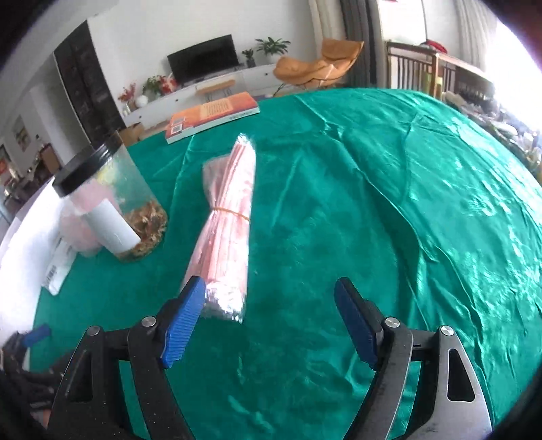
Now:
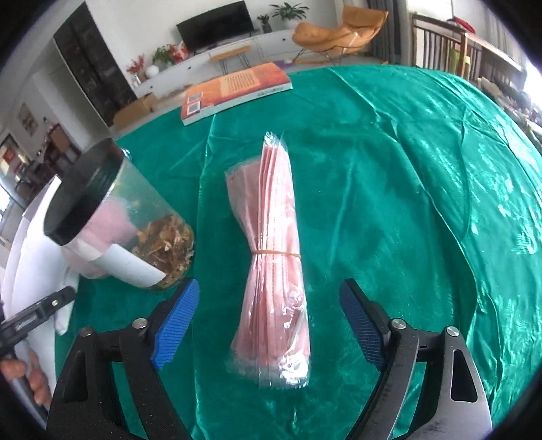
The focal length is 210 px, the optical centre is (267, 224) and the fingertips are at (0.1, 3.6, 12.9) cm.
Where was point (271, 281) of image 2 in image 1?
[221, 229]
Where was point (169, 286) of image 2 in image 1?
[143, 254]
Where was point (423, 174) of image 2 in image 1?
[361, 161]
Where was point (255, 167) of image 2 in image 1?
[226, 158]
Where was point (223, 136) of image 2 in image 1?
[198, 150]
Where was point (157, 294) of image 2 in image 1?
[132, 263]
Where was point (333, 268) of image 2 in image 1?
[274, 229]
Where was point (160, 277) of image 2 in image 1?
[135, 242]
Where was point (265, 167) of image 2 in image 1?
[234, 157]
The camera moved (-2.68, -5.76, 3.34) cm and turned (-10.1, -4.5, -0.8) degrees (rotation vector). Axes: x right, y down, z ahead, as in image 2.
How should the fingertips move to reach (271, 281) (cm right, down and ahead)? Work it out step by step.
In image 1: (221, 229)
Lens distortion: small
Without the rotation = (221, 229) rotated by (10.1, 4.5, 0.8) degrees = (238, 191)
Shift in y = 191 - 281 = -90 px
Pixels from centre = 191 - 224 = -33 px
Depth = (focal length × move down - pixels from centre × move ahead) / shift = (210 × (-5.76) - (-33) × 3.34) / (-90) = (-1209.6 - (-110.22)) / (-90) = -1099.38 / (-90) = 12.2 cm
Right of the camera = (x - centre x) × depth / focal length = (271 - 267) × 12.2 / 210 = 0.2 cm
Down from the camera = (y - centre y) × depth / focal length = (281 - 224) × 12.2 / 210 = 3.3 cm
Offset = (right, down, depth) - fingertips = (0.2, 3.3, 12.2) - (0.1, 3.6, 12.9) = (0.1, -0.3, -0.7) cm
Between the fingers? yes
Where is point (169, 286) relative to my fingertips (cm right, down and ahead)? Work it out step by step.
In image 1: (143, 254)
Lens distortion: large, but it has little effect on this depth
Without the rotation = (143, 254) rotated by (10.1, 4.5, 0.8) degrees = (165, 215)
Shift in y = 215 - 286 = -71 px
Pixels from centre = 215 - 224 = -9 px
Depth = (focal length × move down - pixels from centre × move ahead) / shift = (210 × (-5.76) - (-9) × 3.34) / (-71) = (-1209.6 - (-30.06)) / (-71) = -1179.54 / (-71) = 16.6 cm
Right of the camera ≈ -8.7 cm
Down from the camera ≈ 5.5 cm
Offset = (right, down, depth) - fingertips = (-8.7, 5.5, 16.6) - (0.1, 3.6, 12.9) = (-8.8, 1.9, 3.7) cm
Between the fingers? no
